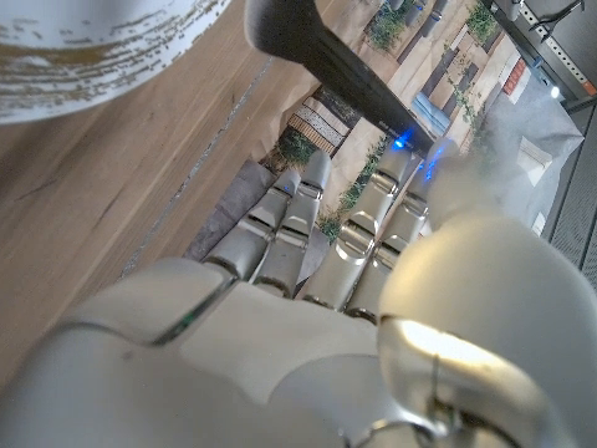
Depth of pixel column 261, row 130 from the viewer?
609 millimeters

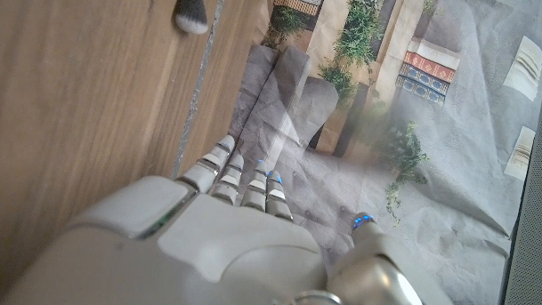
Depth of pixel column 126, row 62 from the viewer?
142 millimeters

